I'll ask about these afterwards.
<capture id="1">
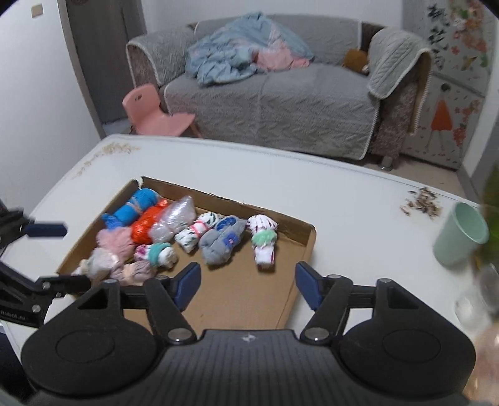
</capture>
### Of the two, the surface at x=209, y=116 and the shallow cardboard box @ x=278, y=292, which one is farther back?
the surface at x=209, y=116

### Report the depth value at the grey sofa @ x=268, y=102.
Its depth is about 1.033 metres.

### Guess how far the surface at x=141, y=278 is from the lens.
It's 0.277 metres away.

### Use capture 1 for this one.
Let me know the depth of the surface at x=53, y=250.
About 0.349 metres from the camera.

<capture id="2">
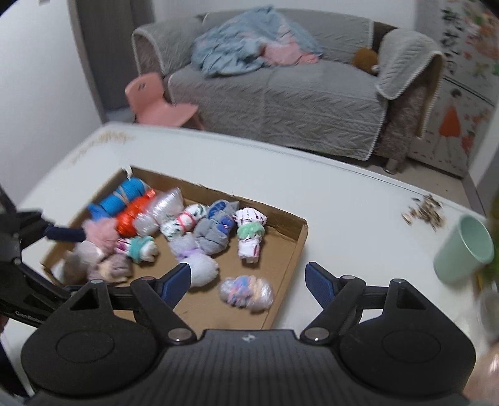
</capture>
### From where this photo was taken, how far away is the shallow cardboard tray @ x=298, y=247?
Roughly 0.244 metres.

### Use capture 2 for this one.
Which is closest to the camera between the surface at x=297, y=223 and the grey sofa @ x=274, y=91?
The surface at x=297, y=223 is closer to the camera.

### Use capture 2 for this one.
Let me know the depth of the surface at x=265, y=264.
The depth is 0.282 metres.

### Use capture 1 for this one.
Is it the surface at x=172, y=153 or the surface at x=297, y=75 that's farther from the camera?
The surface at x=297, y=75, it's more distant.

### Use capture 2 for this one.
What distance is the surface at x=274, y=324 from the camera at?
Maybe 0.238 metres.

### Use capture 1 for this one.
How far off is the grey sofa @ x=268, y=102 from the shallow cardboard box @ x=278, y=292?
Looks like 0.989 metres.

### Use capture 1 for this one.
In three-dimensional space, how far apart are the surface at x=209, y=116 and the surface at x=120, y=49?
approx 1.332 metres

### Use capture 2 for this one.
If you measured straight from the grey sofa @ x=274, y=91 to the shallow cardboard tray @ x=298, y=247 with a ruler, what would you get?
That's roughly 0.947 metres.

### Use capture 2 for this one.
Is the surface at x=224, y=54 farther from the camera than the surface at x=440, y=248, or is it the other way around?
The surface at x=224, y=54.

